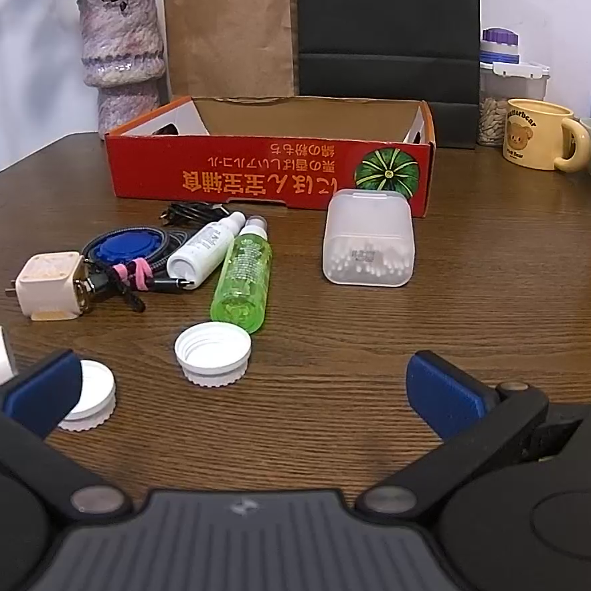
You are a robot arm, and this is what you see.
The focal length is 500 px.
Picture a shutter sliding up over the image from the bottom. Which gets covered first: the white jar lid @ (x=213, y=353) or the mottled pink vase? Answer in JSON. Answer: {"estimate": "the white jar lid"}
Viewing this photo upside down, on which side of the mottled pink vase does the white jar lid appear: right or left? Answer in JSON. Answer: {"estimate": "left"}
Sweeping across the picture rightward, which of the white jar lid or the mottled pink vase gets touched last? Answer in JSON. Answer: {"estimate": "the white jar lid"}
Which is nearer to bumping into the top border of the picture: the mottled pink vase or the white jar lid? Answer in JSON. Answer: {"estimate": "the mottled pink vase"}
